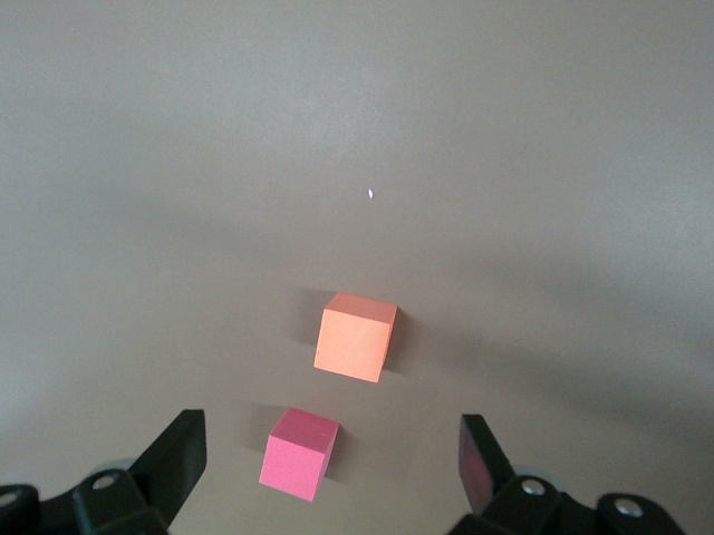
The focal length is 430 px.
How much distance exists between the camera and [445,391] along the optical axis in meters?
0.451

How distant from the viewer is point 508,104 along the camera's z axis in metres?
0.382

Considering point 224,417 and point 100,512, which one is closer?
point 100,512

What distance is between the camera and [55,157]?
0.473 meters

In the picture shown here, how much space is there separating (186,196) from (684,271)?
0.487 meters

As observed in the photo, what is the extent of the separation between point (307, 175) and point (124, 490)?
1.178 ft

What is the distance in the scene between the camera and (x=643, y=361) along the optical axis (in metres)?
0.409

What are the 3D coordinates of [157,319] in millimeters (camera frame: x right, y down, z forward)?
(-233, 54, 495)

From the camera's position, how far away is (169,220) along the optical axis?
465 millimetres

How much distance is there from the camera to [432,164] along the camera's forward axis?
40.5 cm

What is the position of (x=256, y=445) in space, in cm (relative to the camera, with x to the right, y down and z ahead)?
(-12.3, 20.5, 50.9)

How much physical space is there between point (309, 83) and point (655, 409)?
0.459 meters

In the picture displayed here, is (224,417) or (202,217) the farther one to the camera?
(224,417)

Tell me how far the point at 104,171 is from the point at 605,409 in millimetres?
578

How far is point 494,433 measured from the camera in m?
0.451

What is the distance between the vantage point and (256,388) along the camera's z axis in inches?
19.35

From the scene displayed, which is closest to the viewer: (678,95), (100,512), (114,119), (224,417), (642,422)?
(100,512)

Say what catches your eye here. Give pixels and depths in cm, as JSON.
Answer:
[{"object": "magenta block", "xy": [298, 453], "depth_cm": 43.4}, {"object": "orange block", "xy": [354, 336], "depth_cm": 39.3}]
